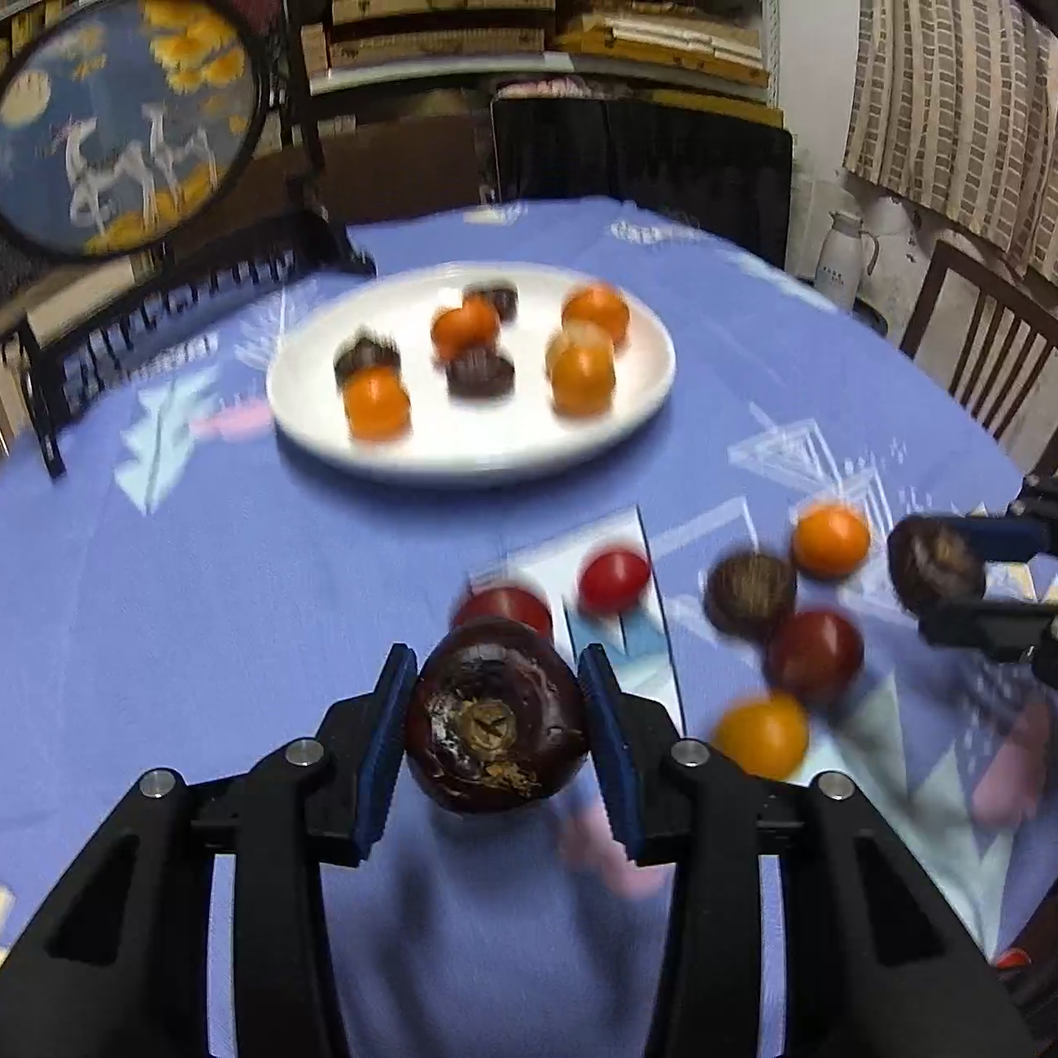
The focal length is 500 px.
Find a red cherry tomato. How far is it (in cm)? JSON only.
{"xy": [617, 574], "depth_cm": 19.0}
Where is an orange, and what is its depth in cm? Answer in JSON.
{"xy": [762, 736], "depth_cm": 13.6}
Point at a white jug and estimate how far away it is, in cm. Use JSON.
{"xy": [838, 273], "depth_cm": 102.1}
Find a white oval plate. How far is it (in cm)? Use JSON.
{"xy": [459, 442], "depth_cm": 27.0}
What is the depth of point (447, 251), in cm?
50.7
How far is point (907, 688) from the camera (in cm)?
16.1
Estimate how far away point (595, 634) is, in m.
0.198
